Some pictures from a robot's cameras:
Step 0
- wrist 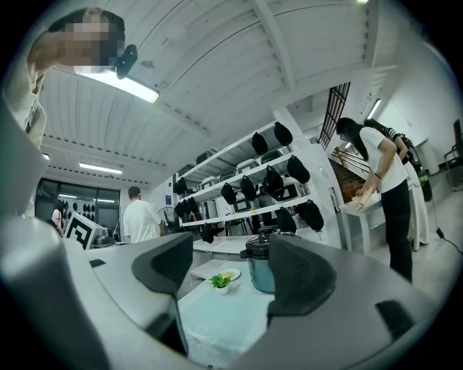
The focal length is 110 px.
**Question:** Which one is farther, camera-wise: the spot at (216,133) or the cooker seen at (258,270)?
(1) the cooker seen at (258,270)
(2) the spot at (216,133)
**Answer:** 2

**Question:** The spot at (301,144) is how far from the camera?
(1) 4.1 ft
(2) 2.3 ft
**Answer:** 1

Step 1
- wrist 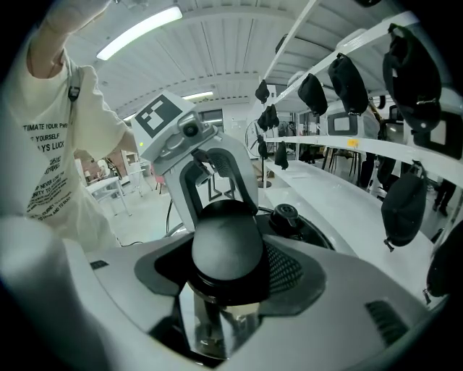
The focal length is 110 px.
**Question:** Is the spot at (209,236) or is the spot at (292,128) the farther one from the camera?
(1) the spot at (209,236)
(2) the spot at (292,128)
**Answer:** 2

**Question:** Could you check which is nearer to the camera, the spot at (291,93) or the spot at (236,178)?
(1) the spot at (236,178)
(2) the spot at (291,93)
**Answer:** 1

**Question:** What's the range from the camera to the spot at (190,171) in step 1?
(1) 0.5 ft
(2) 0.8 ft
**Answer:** 1

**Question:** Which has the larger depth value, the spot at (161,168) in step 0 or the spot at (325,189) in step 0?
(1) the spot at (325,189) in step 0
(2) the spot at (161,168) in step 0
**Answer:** 2

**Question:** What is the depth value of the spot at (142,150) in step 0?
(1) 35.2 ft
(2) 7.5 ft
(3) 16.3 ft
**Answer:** 2

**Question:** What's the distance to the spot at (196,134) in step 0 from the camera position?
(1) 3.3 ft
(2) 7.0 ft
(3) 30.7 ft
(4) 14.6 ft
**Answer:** 2

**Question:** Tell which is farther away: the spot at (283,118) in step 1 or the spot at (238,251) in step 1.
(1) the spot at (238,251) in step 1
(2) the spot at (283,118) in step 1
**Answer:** 2

